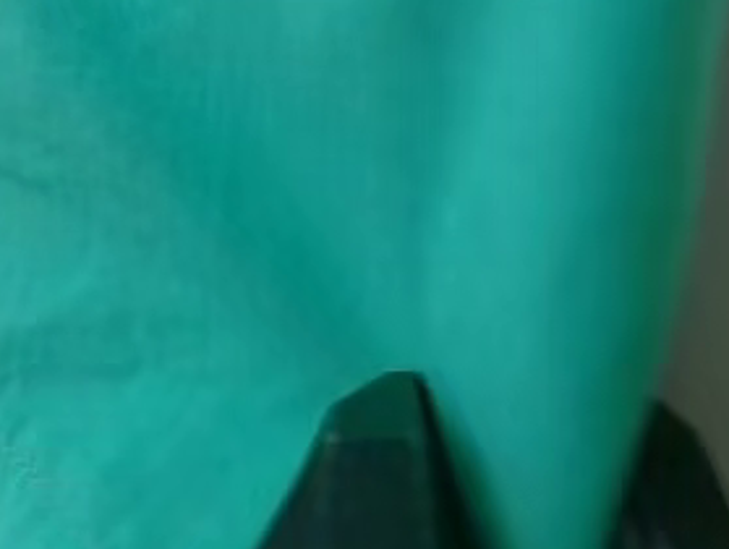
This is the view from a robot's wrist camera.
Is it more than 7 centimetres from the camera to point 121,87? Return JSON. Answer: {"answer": true}
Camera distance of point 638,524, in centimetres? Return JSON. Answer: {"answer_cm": 6.7}
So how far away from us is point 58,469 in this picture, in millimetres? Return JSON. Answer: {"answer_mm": 111}
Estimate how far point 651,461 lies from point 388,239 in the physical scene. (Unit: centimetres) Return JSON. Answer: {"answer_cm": 3.0}
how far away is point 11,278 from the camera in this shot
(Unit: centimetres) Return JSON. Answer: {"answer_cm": 11.7}
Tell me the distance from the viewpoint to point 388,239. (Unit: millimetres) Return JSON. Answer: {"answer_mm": 90}
